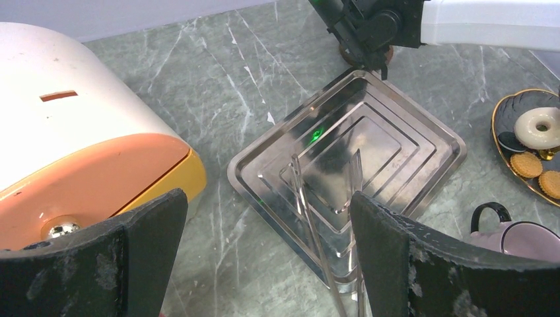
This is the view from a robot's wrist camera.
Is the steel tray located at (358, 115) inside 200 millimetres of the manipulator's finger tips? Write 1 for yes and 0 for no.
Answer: 0
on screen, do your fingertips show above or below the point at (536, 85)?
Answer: below
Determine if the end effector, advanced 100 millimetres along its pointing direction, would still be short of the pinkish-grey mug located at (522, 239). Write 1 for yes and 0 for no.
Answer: 0
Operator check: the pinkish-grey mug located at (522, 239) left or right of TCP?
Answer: right
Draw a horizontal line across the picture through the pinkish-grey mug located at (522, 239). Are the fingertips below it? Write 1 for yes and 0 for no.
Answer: 0
